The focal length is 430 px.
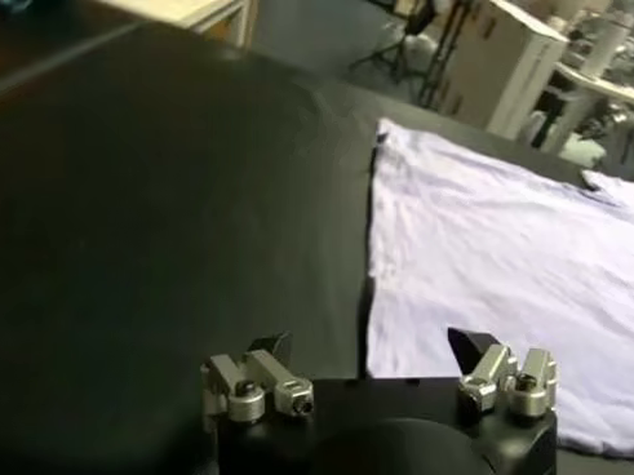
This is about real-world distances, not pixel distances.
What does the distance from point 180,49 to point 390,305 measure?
437 mm

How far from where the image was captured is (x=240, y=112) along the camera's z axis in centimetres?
46.8

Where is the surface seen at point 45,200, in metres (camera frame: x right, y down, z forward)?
(-0.182, -0.025, 0.303)

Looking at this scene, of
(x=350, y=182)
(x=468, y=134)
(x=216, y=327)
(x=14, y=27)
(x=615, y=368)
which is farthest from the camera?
(x=468, y=134)

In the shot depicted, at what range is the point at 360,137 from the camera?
50.0 centimetres

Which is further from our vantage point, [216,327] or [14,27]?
[14,27]

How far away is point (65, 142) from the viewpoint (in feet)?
1.168

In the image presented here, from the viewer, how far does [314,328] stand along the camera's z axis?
0.910 feet

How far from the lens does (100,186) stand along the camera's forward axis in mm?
328

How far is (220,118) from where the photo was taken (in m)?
0.450

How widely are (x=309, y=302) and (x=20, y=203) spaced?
201mm

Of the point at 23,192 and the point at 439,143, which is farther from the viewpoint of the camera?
the point at 439,143

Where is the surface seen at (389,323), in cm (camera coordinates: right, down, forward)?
(5.0, 5.9, 28.7)

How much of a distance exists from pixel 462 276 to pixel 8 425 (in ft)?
0.978

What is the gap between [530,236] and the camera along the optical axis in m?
0.423

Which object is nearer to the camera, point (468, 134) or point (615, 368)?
point (615, 368)

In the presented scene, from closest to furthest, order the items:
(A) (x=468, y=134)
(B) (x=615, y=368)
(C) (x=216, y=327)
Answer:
(C) (x=216, y=327) → (B) (x=615, y=368) → (A) (x=468, y=134)

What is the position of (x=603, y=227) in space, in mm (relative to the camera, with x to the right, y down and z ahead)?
(347, -12, 480)

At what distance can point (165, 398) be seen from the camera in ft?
0.727

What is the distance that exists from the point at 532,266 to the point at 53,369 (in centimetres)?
37.3

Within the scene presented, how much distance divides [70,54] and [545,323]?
0.528 m

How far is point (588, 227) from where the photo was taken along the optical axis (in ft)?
1.540

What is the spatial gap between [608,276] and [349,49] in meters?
3.410
